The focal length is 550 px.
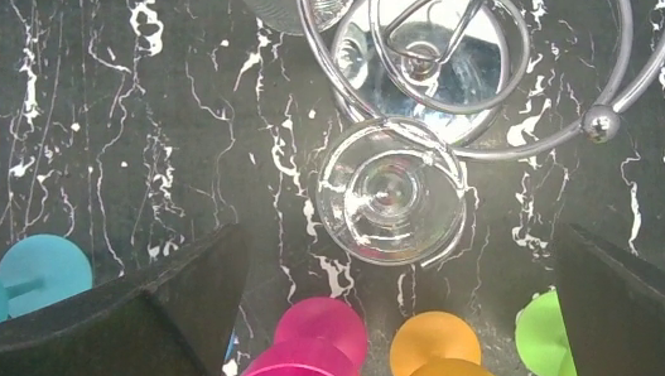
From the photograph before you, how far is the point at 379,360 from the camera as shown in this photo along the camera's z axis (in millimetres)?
450

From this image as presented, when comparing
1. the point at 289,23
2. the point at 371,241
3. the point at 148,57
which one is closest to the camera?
the point at 371,241

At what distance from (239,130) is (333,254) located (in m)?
0.125

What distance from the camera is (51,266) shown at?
1.528ft

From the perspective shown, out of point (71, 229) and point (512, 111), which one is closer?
point (512, 111)

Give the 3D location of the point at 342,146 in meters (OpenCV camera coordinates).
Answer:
(0.005, -0.016, 0.208)

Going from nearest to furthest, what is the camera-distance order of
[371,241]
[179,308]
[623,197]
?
[179,308]
[371,241]
[623,197]

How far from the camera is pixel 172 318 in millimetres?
106

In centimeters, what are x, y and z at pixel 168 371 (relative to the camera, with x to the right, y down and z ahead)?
(-2.9, 3.3, 10.6)

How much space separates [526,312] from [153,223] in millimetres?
310

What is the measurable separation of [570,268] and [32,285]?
440mm

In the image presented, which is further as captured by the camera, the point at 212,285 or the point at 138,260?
the point at 138,260

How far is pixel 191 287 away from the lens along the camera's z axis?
115 millimetres

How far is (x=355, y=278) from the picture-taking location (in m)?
0.449

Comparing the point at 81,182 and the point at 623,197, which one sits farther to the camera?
the point at 81,182

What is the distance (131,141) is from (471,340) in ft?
1.038

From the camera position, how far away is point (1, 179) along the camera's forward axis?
18.56 inches

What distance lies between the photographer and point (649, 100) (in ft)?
1.379

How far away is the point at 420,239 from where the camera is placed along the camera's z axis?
0.680 feet

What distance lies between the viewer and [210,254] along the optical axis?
4.95 inches

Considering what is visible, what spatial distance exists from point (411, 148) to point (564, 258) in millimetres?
87

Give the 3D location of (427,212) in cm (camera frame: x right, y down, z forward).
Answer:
(3.6, 0.9, 20.6)

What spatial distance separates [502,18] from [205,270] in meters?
0.380
